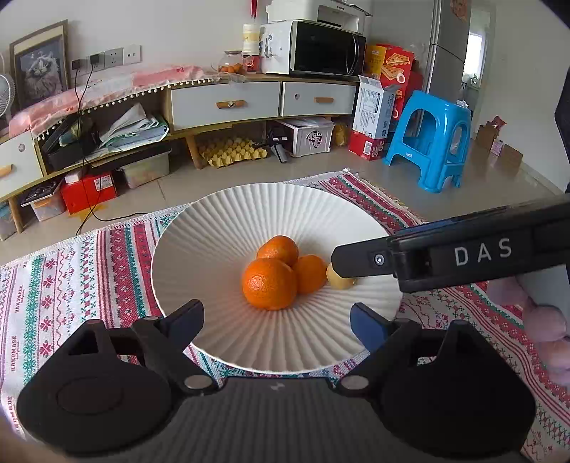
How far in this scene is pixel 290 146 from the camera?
1244 mm

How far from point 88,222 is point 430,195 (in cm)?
148.4

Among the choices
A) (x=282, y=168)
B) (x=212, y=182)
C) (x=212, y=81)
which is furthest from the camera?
(x=282, y=168)

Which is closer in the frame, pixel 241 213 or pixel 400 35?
pixel 241 213

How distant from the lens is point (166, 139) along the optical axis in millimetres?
904

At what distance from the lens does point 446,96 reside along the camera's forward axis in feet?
4.21

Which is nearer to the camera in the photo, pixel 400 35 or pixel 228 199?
pixel 228 199

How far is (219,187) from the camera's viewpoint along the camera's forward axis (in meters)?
1.01

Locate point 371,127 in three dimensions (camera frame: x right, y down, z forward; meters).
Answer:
(0.488, -0.604, 1.227)

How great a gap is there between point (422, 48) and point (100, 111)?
5.498 feet

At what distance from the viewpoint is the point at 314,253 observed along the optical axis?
0.26 metres

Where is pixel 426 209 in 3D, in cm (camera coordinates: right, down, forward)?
(65.6, -15.0, 102.6)

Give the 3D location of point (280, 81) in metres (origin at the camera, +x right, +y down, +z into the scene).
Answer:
(0.015, -0.704, 0.997)

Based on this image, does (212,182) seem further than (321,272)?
Yes

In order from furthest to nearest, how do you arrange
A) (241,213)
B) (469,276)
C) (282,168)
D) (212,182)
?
(282,168) > (212,182) > (241,213) > (469,276)

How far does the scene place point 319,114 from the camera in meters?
1.22

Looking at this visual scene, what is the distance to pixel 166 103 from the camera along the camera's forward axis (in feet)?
2.82

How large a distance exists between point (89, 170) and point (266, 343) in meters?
1.02

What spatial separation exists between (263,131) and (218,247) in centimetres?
118.4

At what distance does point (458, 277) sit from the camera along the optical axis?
0.08 metres

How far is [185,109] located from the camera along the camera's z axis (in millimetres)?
877

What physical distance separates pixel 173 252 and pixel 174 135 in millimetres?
878

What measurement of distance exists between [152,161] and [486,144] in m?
3.41
